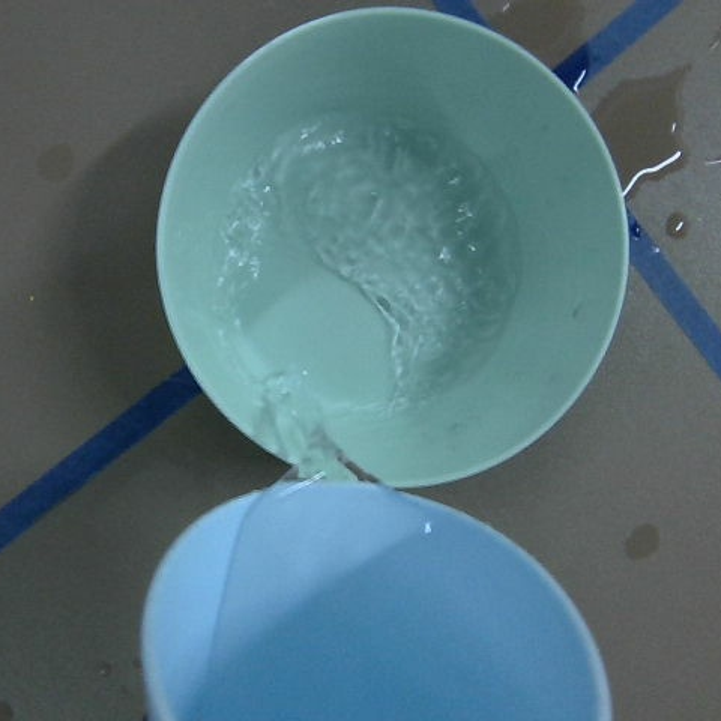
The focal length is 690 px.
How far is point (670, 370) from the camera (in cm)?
22.5
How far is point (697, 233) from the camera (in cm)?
22.5
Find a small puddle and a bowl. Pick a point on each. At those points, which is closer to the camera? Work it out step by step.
Small puddle: at (651, 150), depth ≈ 22.4 cm
Bowl: at (574, 352), depth ≈ 18.3 cm
Depths: 18.3 < 22.4
Closer to the camera: bowl
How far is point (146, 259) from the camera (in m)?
0.213
